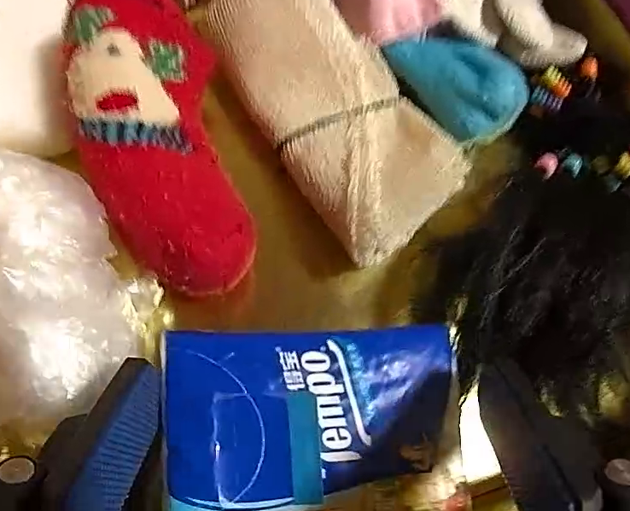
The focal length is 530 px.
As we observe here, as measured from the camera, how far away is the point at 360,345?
125 millimetres

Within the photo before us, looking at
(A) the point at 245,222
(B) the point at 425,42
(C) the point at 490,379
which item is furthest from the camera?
(B) the point at 425,42

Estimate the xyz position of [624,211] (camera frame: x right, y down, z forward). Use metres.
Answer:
(0.112, -0.014, 0.166)

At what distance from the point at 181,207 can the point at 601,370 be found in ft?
0.447

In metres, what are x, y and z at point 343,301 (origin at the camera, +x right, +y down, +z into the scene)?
(0.009, 0.014, 0.162)

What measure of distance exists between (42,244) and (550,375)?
14.3 cm

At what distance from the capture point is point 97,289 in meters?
0.125

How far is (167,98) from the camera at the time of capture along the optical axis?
0.136 m

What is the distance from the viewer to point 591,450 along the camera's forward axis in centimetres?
7.8

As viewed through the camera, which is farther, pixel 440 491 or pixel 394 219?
pixel 394 219

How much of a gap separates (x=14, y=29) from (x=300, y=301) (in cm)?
14.3

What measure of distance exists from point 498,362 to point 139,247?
9.1 centimetres

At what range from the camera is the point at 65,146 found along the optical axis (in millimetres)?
154

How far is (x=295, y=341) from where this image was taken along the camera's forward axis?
0.123 m

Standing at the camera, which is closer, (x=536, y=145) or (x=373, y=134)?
(x=373, y=134)

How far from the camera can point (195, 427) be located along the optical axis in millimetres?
113

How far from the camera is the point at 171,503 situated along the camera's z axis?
0.107 metres

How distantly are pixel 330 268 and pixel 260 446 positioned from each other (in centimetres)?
6.7

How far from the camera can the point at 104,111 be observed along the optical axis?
0.124 meters

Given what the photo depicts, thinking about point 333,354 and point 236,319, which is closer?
point 333,354

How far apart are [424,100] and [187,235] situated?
3.75 inches

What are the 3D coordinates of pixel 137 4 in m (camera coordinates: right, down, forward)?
(-0.053, -0.073, 0.136)

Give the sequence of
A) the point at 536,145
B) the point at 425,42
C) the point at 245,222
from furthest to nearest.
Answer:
the point at 536,145
the point at 425,42
the point at 245,222
